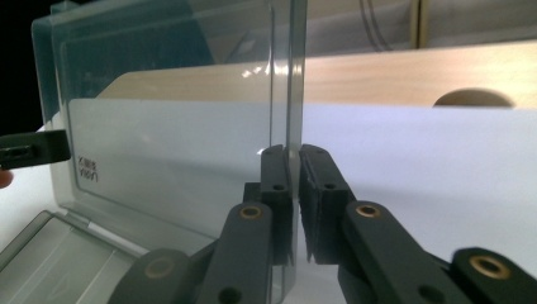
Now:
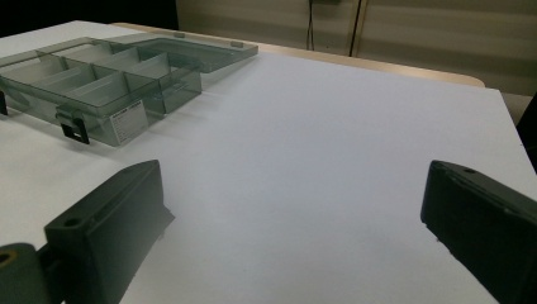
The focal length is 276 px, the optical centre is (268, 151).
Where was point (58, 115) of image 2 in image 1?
out of view
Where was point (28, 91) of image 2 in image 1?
out of view
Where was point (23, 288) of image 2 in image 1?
on the gripper
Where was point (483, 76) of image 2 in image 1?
out of view
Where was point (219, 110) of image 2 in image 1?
out of view
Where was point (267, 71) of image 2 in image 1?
[411, 193]
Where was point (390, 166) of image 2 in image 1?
out of view
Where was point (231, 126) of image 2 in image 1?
out of view
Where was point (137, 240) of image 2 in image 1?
on the gripper
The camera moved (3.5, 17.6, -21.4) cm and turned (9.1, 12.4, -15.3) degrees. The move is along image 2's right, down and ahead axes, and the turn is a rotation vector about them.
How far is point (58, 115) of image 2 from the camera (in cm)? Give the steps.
Same point in image 1: out of view, so can't triangulate
Depth ≈ 22.8 cm
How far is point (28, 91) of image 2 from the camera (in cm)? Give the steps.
Same point in image 1: out of view, so can't triangulate
Depth ≈ 24.6 cm
